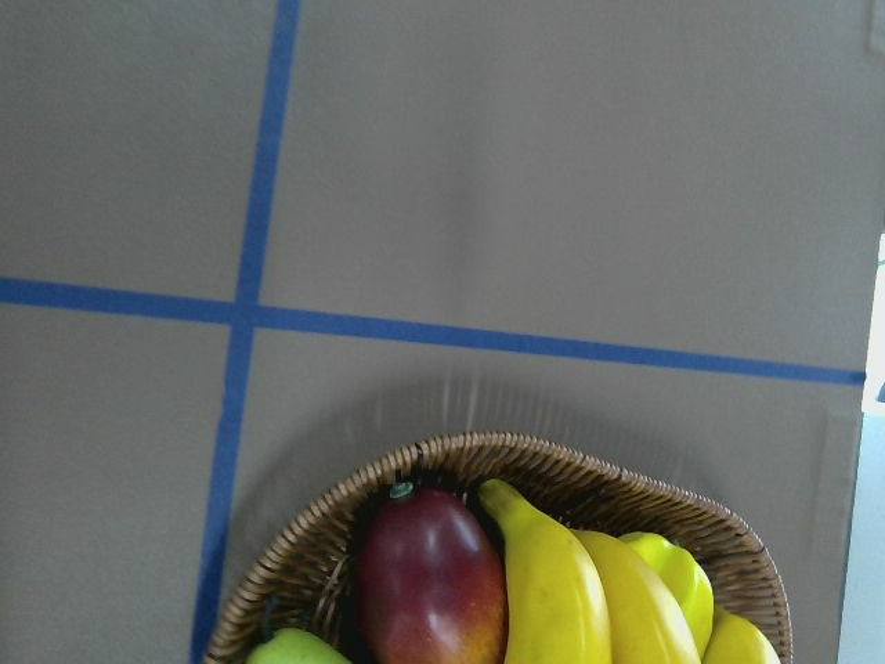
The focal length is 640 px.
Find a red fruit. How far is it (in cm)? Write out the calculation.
Position in the image: (432, 591)
Endpoints: (356, 574), (504, 574)
Span in the image = 504 - 356 = 148 px
True span ≈ 6.1 cm
Distance = focal length · true span / span in the image = 640 · 6.1 / 148 = 26.4 cm
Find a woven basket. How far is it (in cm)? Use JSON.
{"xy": [302, 570], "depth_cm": 26.7}
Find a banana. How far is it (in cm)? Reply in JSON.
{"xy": [557, 612], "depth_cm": 24.3}
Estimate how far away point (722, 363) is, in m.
0.376
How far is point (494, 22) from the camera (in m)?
0.313
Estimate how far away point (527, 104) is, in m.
0.322
